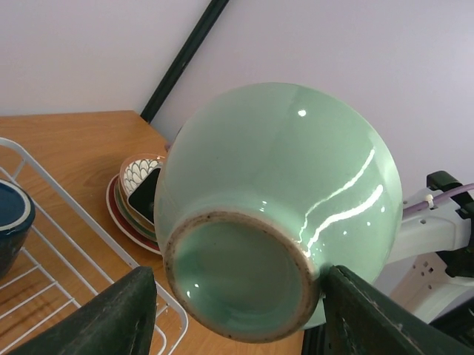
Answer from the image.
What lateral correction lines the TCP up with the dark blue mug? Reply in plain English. Around 22.6 cm to the left.
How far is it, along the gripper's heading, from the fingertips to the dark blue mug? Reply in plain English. Roughly 17.9 cm ahead of the tips.
